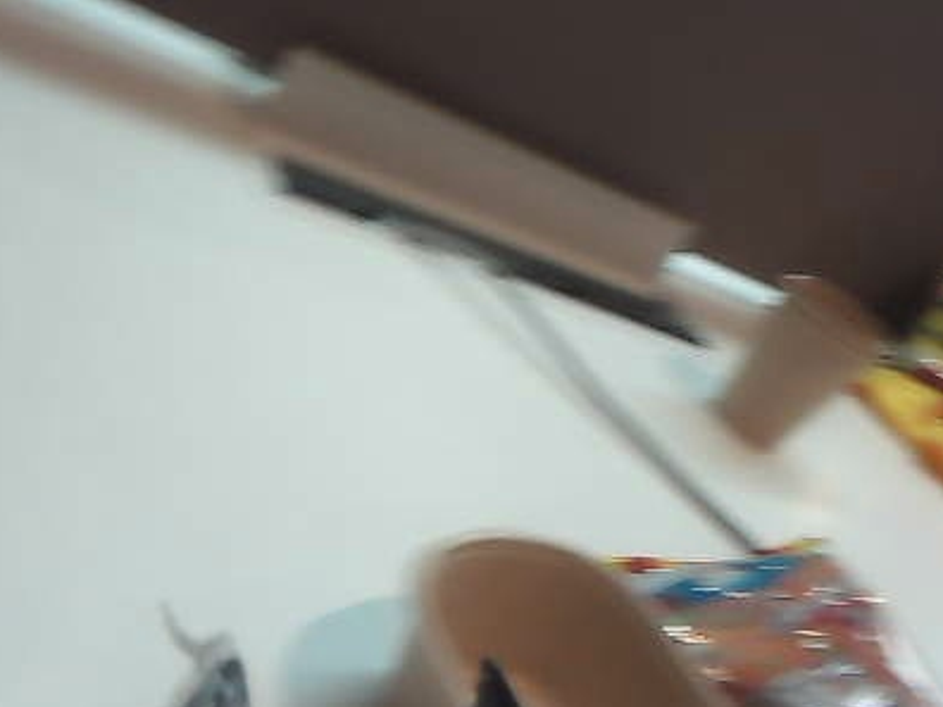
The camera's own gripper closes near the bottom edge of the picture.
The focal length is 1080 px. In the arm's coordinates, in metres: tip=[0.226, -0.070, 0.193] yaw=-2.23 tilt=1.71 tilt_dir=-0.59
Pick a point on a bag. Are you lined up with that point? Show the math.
Bag: pixel (822, 646)
Where the gripper would land if it went straight down: below the picture
Error right in the picture ~ 0.201 m
Error up in the picture ~ 0.228 m
Picture right, in the arm's axes = (cos(yaw), sin(yaw)) = (cos(-2.23), sin(-2.23)) = (-0.612, -0.790)
Picture up, in the arm's axes = (-sin(yaw), cos(yaw)) = (0.790, -0.612)
Move = error right * picture right + error up * picture up = 0.201 * (-0.612, -0.790) + 0.228 * (0.790, -0.612) = (0.057, -0.298) m
New position = tip + move = (0.226, -0.070) + (0.057, -0.298) = (0.283, -0.368) m
Distance to move = sqrt(0.057**2 + (-0.298)**2) = 0.303 m
Lined up (within 0.02 m)? 0.303 >= 0.02, so no
